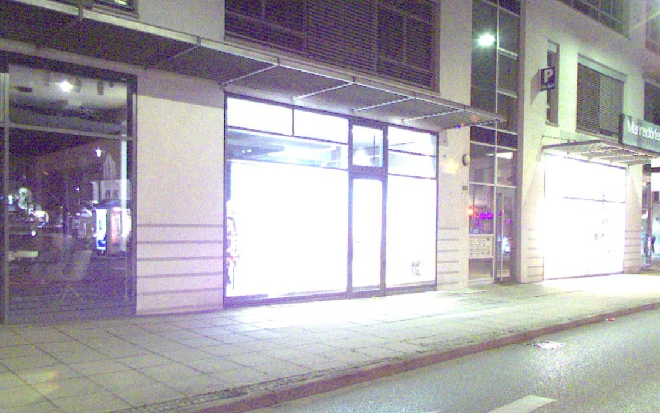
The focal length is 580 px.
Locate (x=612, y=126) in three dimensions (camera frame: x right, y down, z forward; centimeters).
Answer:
(946, -257, 2141)

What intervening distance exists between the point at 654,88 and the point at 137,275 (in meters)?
23.6

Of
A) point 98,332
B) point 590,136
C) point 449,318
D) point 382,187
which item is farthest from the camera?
point 590,136

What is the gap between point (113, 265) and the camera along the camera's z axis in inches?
384

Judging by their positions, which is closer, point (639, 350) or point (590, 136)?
point (639, 350)

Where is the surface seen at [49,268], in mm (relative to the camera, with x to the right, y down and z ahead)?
(-4347, 909, 8519)

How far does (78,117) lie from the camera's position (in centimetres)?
993

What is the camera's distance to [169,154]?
8.82 metres

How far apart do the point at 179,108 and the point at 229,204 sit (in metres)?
1.96

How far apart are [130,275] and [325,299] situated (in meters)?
4.01

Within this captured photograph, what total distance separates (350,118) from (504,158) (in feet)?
23.1

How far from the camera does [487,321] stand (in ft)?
30.9

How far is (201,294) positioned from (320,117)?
15.7ft

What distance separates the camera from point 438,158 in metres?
13.9

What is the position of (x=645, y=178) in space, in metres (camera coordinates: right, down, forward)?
(11.30, -0.92, 22.98)

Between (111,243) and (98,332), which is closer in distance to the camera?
(98,332)

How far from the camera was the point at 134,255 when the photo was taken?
27.3 ft

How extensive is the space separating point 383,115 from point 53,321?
305 inches

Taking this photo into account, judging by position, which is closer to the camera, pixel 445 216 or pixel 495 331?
pixel 495 331

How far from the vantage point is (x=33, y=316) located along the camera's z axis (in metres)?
7.24

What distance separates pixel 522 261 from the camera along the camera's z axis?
54.7 feet

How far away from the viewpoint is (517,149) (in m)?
16.9

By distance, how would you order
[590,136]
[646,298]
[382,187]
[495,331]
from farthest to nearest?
[590,136]
[646,298]
[382,187]
[495,331]
